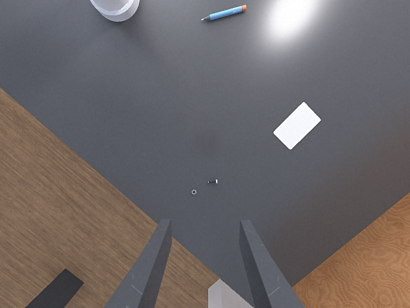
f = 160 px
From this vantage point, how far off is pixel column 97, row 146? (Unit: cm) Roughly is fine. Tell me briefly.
Pixel column 97, row 146 is at a depth of 35 cm.

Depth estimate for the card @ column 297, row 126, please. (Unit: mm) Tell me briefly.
Measured from the camera, the card @ column 297, row 126 is 334 mm away.

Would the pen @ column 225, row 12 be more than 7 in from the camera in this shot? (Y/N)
Y

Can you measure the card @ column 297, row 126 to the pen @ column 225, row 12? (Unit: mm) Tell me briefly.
Between the card @ column 297, row 126 and the pen @ column 225, row 12, the distance is 259 mm.

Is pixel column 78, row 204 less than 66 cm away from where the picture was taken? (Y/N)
N

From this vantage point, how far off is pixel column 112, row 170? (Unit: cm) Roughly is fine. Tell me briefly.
The camera is separated from pixel column 112, row 170 by 36 cm.

